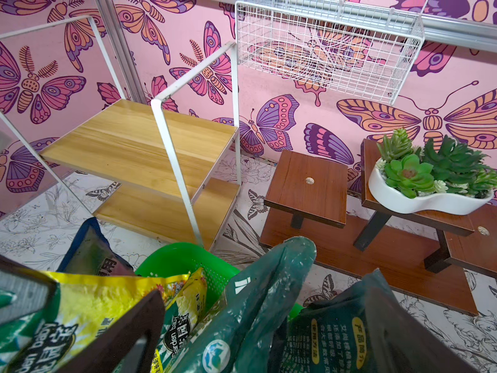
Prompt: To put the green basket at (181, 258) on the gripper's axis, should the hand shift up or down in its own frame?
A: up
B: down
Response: B

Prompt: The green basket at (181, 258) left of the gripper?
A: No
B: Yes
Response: B

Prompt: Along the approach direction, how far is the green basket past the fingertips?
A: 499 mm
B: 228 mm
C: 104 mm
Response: B

